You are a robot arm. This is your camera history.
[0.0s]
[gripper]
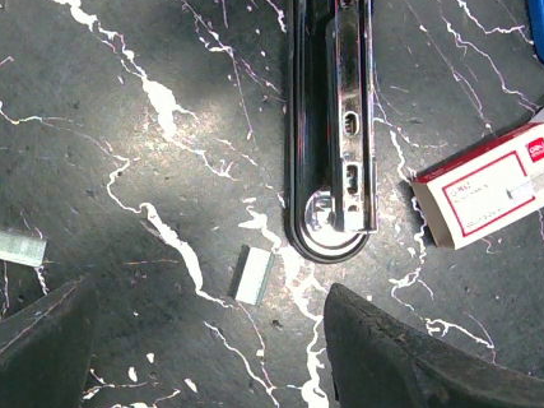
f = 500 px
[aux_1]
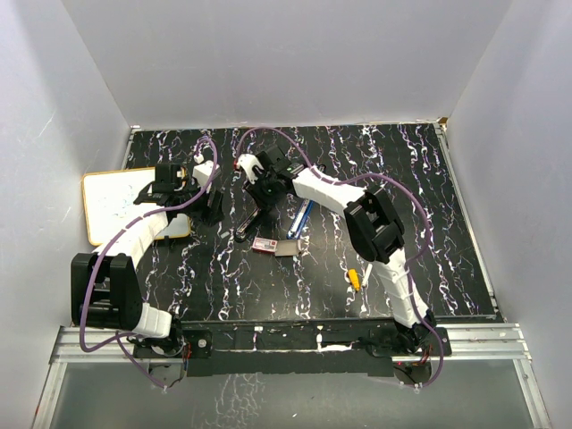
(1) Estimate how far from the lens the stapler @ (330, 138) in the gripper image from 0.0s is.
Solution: 9.0 inches
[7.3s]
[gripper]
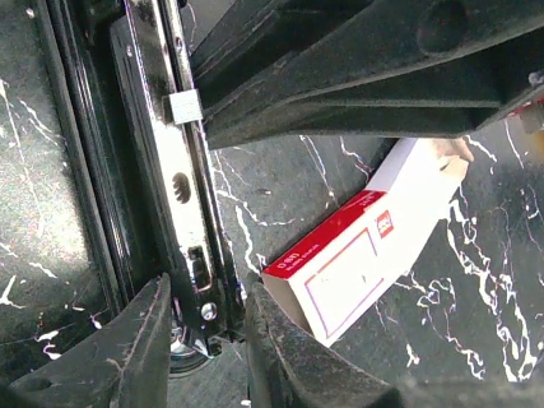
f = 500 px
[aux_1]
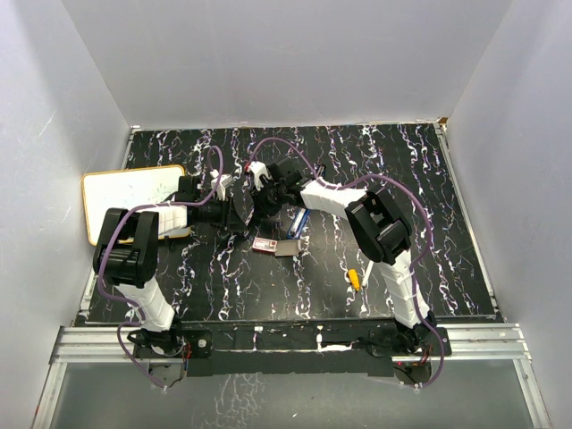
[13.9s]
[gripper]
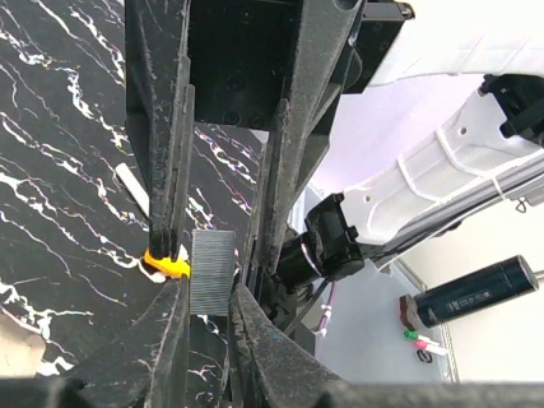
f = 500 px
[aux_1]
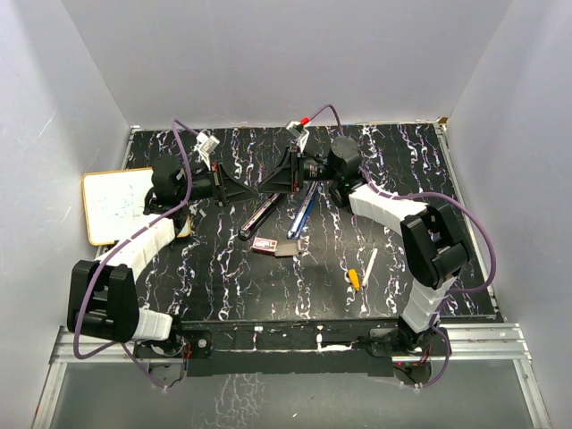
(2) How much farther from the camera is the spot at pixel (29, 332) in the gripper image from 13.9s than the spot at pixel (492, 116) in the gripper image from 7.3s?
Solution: 8.4 inches
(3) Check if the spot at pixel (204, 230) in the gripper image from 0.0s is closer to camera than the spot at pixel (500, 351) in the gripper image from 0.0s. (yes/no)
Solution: yes
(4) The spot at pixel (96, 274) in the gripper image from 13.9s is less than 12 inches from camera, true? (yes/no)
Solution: no
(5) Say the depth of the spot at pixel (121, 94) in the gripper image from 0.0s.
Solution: 8.9 inches
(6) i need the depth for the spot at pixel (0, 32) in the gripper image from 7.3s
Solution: 5.0 inches
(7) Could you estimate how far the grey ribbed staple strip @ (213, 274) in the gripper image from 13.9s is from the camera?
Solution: 5.8 inches
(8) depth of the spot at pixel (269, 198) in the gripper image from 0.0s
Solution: 9.6 inches
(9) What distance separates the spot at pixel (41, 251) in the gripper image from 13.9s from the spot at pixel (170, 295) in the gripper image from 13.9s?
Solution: 12.8 inches
